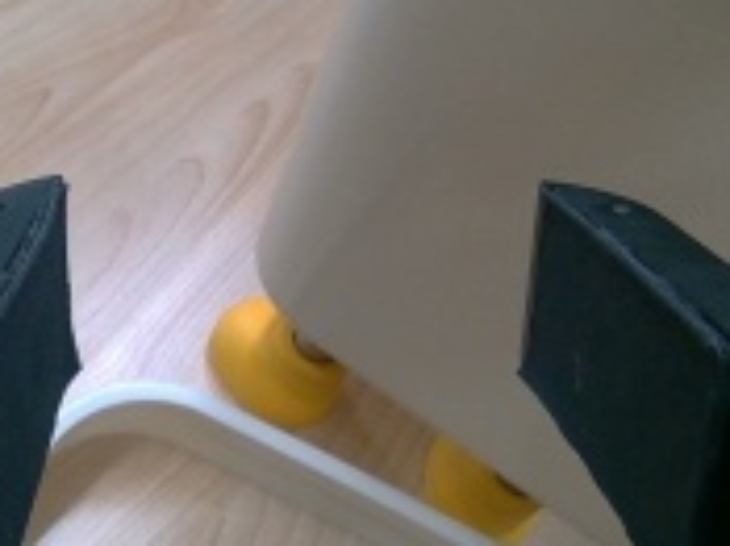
[INFO] depth of the point at 719,285 (cm): 8
[INFO] the point at 698,398 camera distance (cm): 8
[INFO] extra depth of the point at 223,185 over the point at 494,527 (cm): 6
[INFO] closer to viewer the point at 398,106 vs the point at 665,331: point at 665,331
[INFO] the point at 606,323 distance from viewpoint (cm): 9
[INFO] 3D distance between the point at 398,106 and the point at 719,285 (cm): 10
[INFO] the point at 698,398 to the point at 494,527 straight line (cm): 22
[INFO] the point at 665,331 / the point at 223,185 distance (cm): 28
